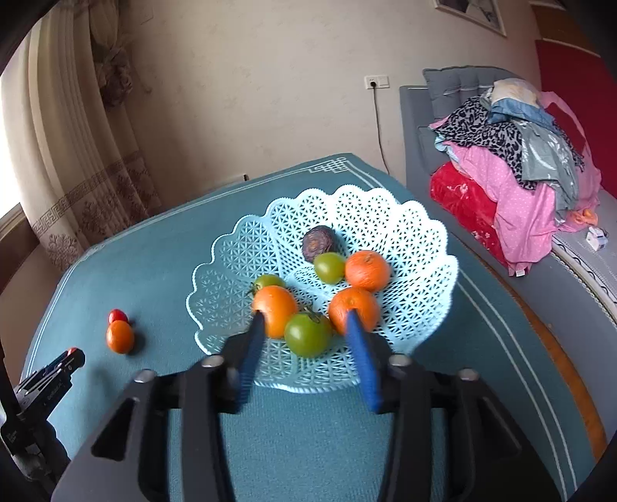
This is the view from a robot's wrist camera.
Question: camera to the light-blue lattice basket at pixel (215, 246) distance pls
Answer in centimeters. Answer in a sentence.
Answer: From the lens, the light-blue lattice basket at pixel (215, 246) is about 22.5cm away.

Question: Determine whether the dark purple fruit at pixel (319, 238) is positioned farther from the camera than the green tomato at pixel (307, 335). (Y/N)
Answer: Y

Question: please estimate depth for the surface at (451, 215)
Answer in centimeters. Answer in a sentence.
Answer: Along the camera's viewing axis, the surface at (451, 215) is 123.7cm out.

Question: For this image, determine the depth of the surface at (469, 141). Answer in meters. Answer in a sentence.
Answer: Looking through the camera, the surface at (469, 141) is about 0.959m away.

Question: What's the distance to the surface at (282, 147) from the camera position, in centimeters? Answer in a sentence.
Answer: Seen from the camera, the surface at (282, 147) lies at a depth of 134.4cm.

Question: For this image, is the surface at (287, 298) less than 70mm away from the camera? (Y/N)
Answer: N

